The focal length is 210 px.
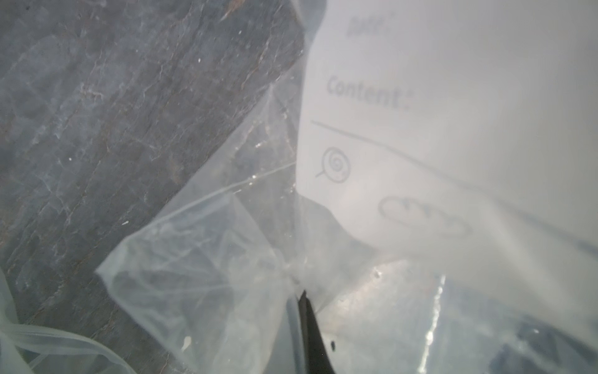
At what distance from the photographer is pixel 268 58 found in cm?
20.1

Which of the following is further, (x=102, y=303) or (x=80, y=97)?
(x=80, y=97)

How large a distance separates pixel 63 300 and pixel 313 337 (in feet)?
0.712

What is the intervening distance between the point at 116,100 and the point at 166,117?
4.8 cm

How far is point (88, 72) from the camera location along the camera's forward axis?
0.190 meters

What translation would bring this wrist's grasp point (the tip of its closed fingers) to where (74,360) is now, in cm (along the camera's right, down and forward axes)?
(-17.1, 7.3, 6.4)

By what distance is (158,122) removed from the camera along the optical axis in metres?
0.188

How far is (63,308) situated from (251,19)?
0.285 metres

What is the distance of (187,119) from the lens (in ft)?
0.621

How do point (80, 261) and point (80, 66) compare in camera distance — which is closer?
point (80, 261)

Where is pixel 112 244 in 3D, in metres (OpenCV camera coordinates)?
(-0.153, 0.043, 0.173)

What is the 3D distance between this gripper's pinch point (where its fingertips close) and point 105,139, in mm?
211

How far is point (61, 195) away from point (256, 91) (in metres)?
0.185

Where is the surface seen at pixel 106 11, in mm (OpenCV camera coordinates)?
(-181, -158, 199)

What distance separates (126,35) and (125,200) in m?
0.146

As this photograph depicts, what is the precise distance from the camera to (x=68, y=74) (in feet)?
0.620

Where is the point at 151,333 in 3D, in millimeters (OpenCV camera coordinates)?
(-115, 107, 165)

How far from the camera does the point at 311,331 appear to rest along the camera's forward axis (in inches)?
2.81

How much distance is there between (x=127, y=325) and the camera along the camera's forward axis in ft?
0.542

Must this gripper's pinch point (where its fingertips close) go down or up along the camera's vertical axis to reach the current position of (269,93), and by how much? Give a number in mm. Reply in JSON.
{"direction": "up", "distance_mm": 134}

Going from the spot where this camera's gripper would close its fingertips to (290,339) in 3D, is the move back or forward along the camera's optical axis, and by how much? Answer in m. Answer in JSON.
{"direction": "back", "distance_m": 0.027}

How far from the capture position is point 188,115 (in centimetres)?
19.0

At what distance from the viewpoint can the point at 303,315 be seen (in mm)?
79

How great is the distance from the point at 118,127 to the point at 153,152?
0.039 meters
